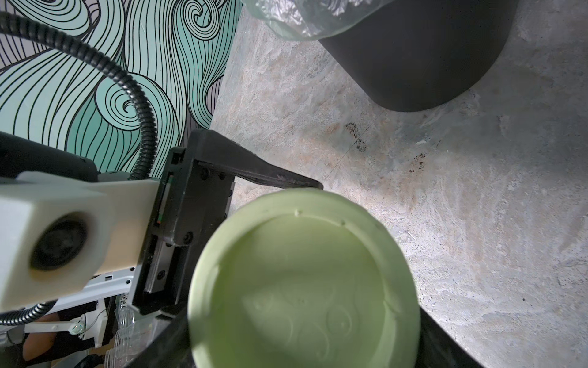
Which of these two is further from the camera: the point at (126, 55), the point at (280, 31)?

the point at (126, 55)

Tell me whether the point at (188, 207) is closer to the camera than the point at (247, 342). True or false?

false

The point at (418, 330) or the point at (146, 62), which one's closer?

the point at (418, 330)

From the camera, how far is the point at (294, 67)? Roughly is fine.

440 mm

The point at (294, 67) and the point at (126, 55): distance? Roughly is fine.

424 mm

